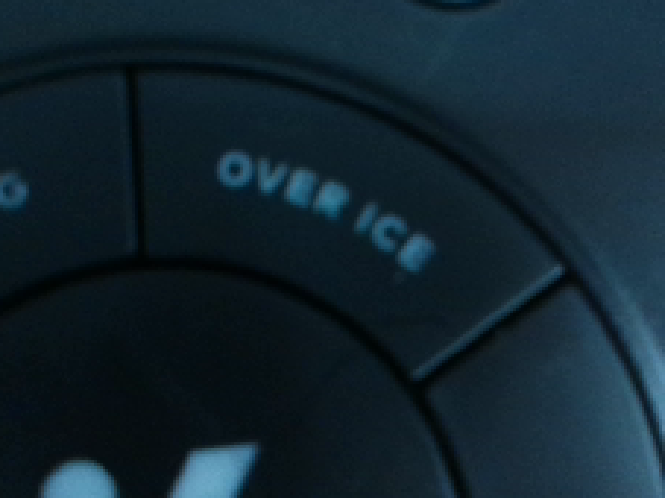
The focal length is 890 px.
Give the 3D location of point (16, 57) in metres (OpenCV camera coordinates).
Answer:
(-0.022, -0.013, 0.061)

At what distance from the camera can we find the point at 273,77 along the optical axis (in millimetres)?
62

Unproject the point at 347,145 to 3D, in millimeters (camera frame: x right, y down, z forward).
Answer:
(1, -7, 61)

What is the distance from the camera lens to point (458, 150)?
0.062 m

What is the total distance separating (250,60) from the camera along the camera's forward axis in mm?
62

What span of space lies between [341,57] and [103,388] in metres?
0.027

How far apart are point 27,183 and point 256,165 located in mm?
15

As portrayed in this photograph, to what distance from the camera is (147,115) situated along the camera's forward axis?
0.199 ft

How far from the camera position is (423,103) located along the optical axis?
2.46 inches

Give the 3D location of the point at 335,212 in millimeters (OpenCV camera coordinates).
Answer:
(0, -2, 61)

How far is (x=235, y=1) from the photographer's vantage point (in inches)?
2.48

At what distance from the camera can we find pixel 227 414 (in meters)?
0.059

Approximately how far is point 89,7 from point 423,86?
2.4 cm

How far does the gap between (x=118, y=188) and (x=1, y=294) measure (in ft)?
0.033

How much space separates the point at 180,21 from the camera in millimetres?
62

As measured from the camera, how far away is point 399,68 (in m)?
0.063

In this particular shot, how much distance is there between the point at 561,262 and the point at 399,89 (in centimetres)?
1.6
